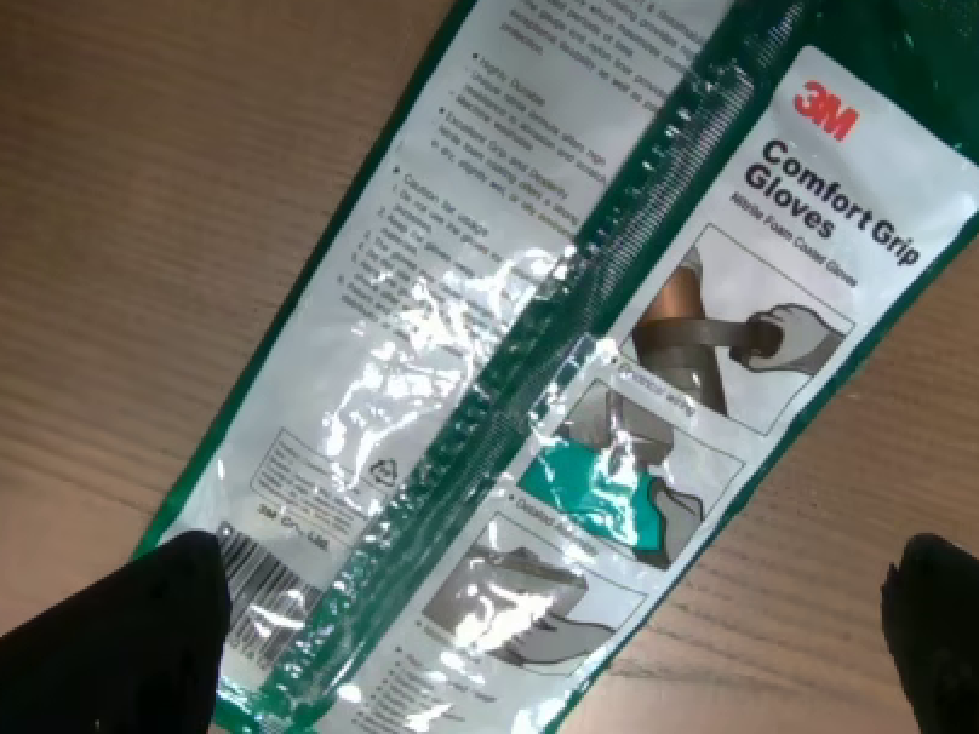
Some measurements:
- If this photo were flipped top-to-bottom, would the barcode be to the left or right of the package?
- left
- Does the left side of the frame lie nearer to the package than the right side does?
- no
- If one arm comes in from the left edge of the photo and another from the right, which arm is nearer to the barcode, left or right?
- left
